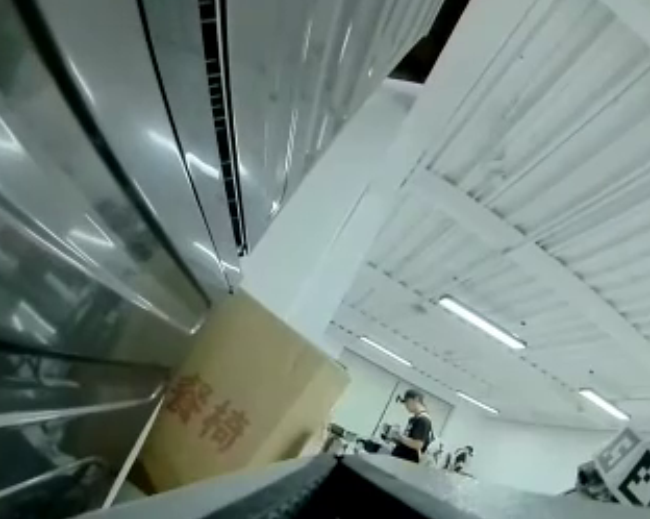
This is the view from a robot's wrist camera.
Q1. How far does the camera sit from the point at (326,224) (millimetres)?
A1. 1415mm.

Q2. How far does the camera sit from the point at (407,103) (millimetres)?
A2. 1816mm.

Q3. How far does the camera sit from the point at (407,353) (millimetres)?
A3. 5252mm.

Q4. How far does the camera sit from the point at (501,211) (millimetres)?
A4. 2335mm.

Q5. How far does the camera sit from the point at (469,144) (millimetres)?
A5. 2019mm.

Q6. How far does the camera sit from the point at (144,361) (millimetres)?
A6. 266mm.

